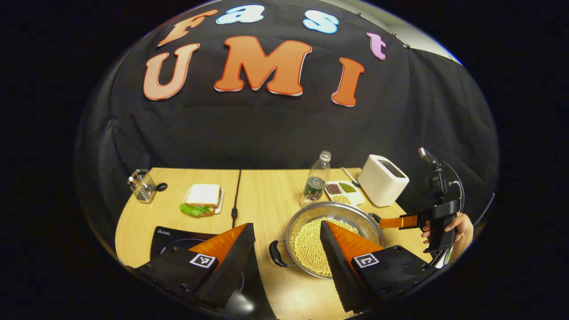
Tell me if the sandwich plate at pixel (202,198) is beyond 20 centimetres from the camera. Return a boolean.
true
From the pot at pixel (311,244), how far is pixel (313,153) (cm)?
about 48.7 centimetres
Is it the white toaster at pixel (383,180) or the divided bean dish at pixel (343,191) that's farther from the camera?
the divided bean dish
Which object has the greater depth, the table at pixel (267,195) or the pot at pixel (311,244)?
the table
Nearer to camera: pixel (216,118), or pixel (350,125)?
pixel (216,118)
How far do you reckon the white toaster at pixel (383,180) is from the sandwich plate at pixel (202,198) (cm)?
about 62.8 centimetres
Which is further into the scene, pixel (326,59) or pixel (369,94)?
pixel (369,94)
